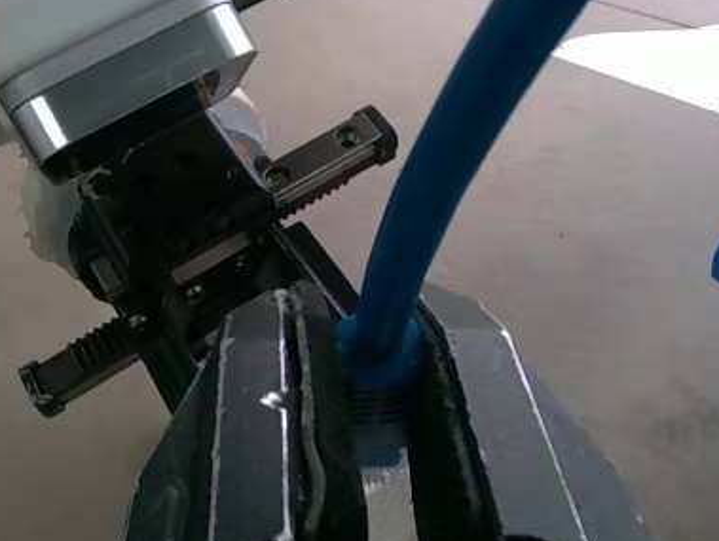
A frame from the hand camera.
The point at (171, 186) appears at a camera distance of 6.1 inches.
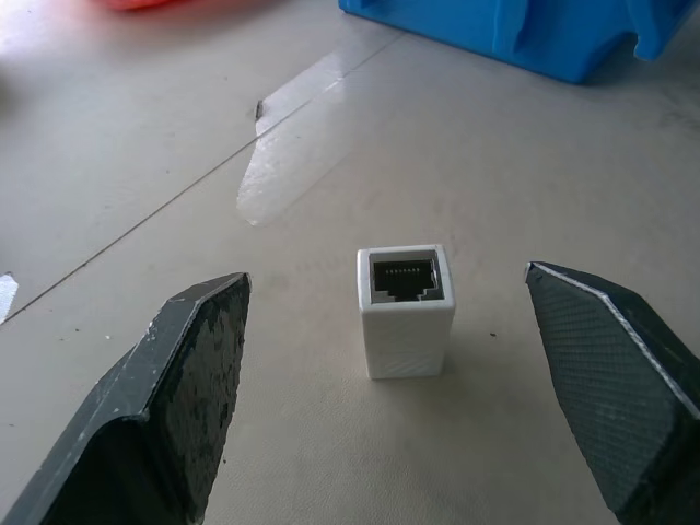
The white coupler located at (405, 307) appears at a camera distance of 3.8 inches.
